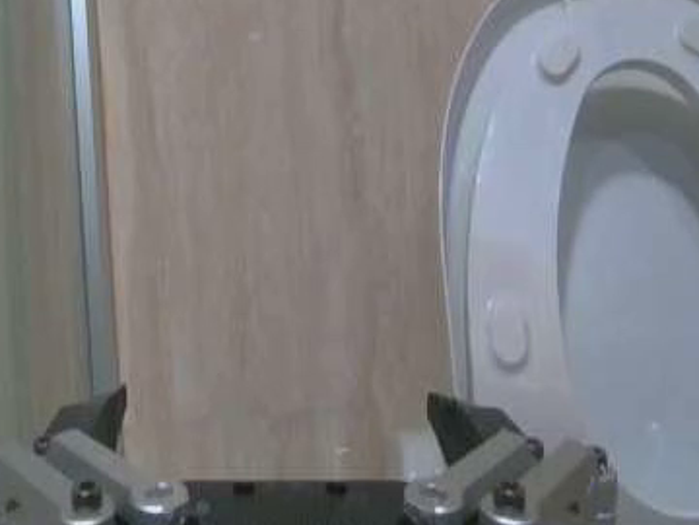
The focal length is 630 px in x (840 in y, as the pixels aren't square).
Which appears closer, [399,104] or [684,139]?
[684,139]

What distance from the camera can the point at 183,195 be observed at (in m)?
0.82

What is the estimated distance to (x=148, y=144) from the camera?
0.82 metres

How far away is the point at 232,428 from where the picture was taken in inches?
32.05

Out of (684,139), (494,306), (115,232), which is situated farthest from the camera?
(115,232)

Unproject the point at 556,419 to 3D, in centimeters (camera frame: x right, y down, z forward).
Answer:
(16.2, 9.3, 55.0)

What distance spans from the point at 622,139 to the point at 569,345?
0.543ft

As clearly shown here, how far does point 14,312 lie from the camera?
1.855ft

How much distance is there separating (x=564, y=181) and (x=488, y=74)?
0.11 meters

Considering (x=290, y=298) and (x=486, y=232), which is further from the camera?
(x=290, y=298)

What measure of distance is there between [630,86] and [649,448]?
0.26 m

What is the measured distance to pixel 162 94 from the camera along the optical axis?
0.82 metres

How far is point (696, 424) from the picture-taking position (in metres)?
0.65

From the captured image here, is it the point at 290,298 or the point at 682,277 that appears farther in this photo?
the point at 290,298

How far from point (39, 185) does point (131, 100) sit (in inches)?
7.55

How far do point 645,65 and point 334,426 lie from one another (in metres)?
0.47

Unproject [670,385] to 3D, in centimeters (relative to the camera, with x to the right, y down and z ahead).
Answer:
(29.4, 8.4, 64.9)

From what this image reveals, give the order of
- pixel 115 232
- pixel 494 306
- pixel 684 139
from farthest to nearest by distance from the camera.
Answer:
pixel 115 232, pixel 684 139, pixel 494 306

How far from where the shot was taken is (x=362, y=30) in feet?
2.86

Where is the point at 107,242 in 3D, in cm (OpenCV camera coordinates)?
(-31.3, -1.9, 77.8)

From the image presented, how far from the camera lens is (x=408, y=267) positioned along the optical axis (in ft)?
2.85

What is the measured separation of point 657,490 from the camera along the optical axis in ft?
2.04

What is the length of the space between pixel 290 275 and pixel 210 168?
151 millimetres
